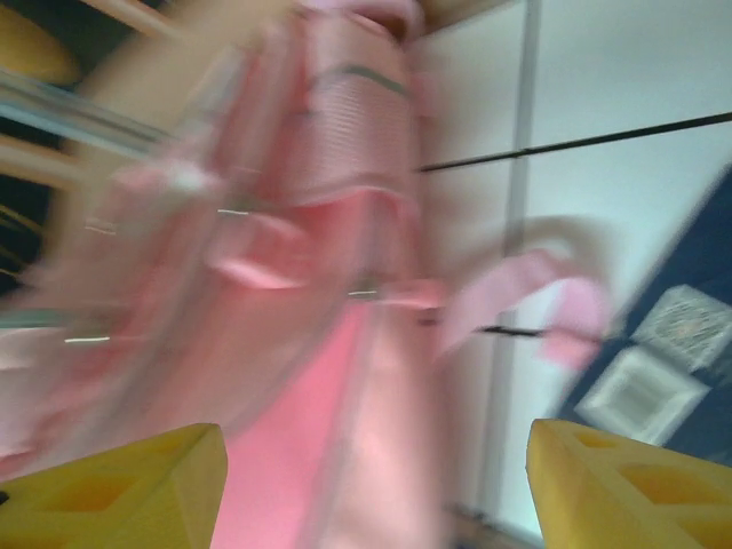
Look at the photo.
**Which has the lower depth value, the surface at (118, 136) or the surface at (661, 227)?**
surface at (661, 227)

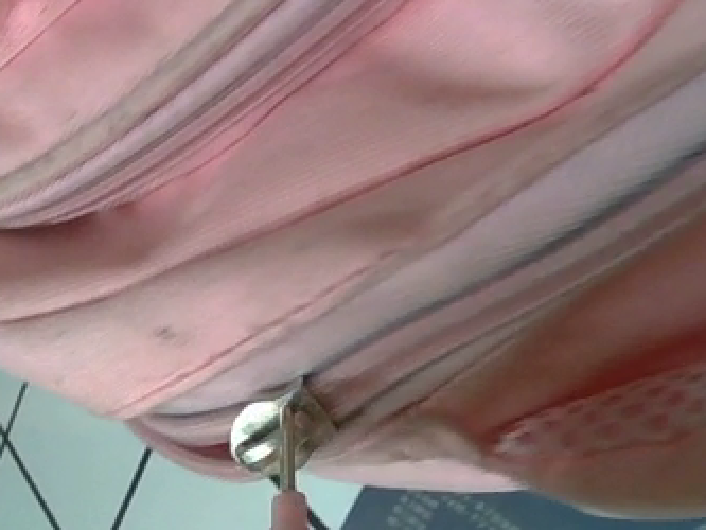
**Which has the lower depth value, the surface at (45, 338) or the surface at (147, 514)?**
surface at (45, 338)

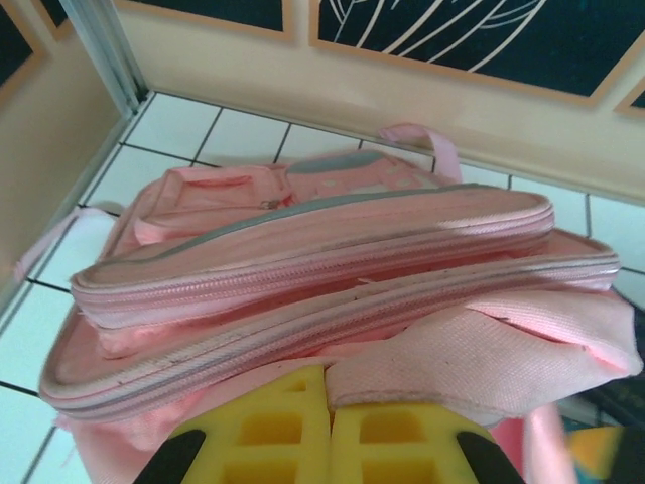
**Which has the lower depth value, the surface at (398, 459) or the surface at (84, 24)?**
surface at (398, 459)

